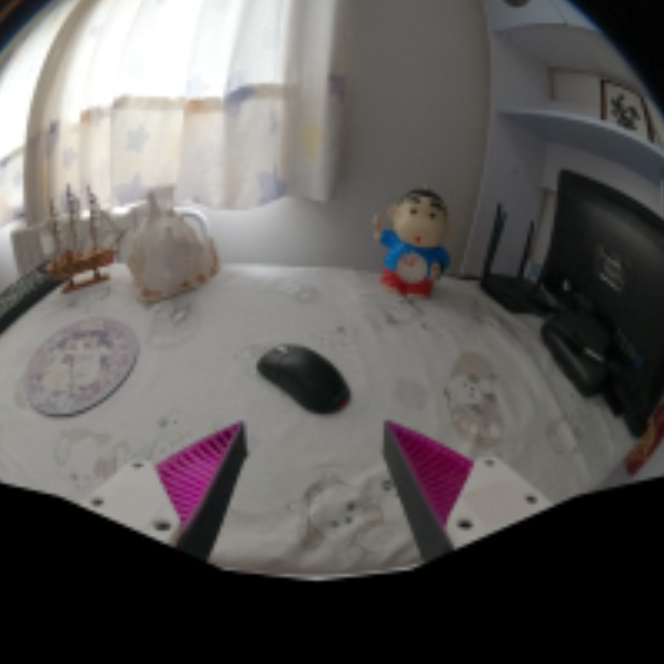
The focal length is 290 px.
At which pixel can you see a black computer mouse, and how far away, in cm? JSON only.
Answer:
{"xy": [301, 375], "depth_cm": 34.1}

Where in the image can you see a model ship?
(71, 245)

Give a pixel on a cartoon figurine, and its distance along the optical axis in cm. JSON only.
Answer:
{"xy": [412, 251], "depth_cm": 54.4}

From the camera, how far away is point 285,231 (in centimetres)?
84.0

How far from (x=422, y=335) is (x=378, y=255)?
19.17 inches

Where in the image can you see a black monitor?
[622, 278]

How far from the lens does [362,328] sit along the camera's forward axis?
48.3cm

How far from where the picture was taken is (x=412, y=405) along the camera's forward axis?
0.356 metres

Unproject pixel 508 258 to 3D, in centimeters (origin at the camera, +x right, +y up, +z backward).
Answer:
(63.8, 25.1, -88.2)

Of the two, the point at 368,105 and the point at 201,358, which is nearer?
the point at 201,358

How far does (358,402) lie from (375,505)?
13.7 cm

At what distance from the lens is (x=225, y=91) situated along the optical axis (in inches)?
19.42

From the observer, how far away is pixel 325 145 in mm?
618

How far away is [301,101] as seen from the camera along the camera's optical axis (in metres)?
0.603

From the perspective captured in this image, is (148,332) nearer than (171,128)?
Yes

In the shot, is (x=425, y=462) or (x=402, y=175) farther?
(x=402, y=175)

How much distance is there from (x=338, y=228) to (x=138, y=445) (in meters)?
0.779

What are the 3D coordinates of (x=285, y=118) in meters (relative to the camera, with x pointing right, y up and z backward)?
(-0.117, 0.562, -0.613)

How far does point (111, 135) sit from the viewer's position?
478 millimetres

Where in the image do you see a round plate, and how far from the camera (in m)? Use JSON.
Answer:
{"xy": [81, 365], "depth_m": 0.300}

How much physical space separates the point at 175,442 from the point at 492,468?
29.0 cm

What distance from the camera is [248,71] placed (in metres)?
0.455

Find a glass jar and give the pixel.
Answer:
(165, 251)
